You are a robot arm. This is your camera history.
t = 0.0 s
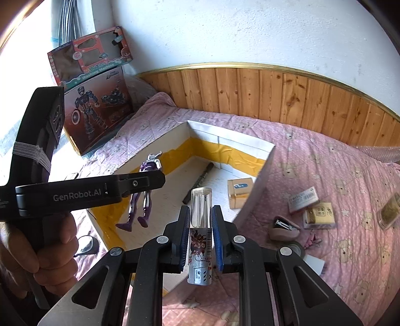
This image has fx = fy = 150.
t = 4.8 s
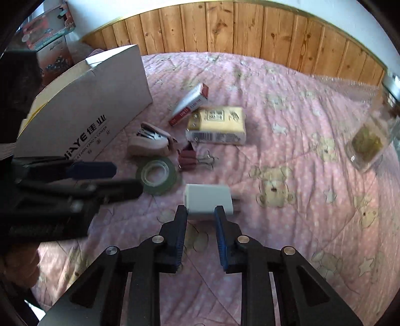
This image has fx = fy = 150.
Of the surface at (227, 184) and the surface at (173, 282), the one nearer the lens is the surface at (173, 282).
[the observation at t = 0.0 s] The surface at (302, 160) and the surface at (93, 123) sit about 91.9 centimetres from each other.
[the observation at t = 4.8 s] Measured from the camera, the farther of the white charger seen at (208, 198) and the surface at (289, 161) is the surface at (289, 161).
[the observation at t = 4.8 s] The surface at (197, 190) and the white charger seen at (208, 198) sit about 1.2 centimetres from each other.
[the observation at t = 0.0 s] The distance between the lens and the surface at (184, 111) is 73.1 centimetres.
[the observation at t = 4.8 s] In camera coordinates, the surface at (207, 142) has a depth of 19.6 centimetres.
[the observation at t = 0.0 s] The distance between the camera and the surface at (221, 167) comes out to 39.4 centimetres.
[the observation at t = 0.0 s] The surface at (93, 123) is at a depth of 63.3 centimetres.
